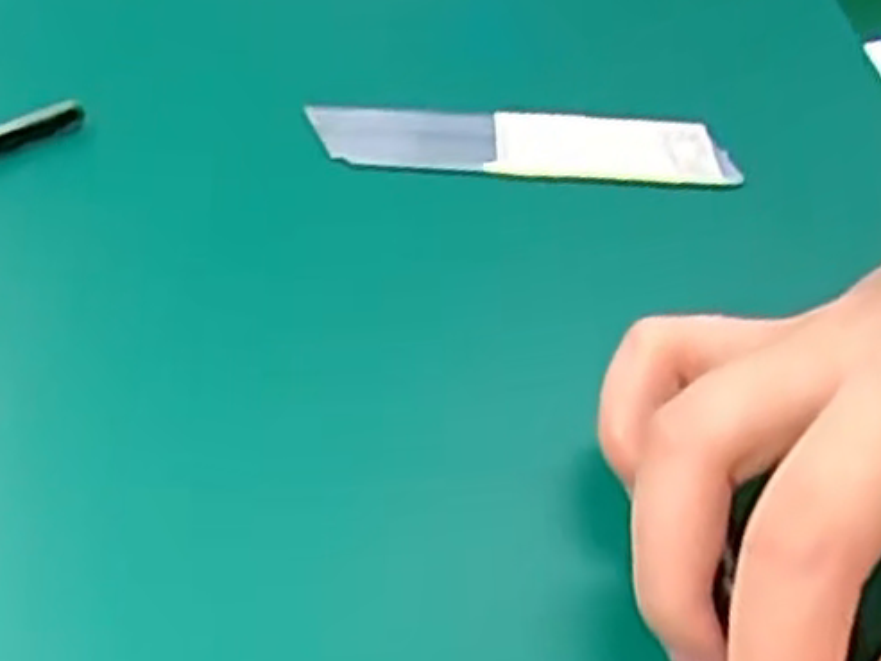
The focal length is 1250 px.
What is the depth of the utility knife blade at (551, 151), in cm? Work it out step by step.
Edges: (314, 135), (728, 154)
Actual size: about 9.8 cm
Apparent size = sqrt((728 - 314)^2 + (154 - 135)^2) = 414 px
Depth = focal length * actual size / apparent size = 1250 * 9.8 / 414 = 29.6 cm
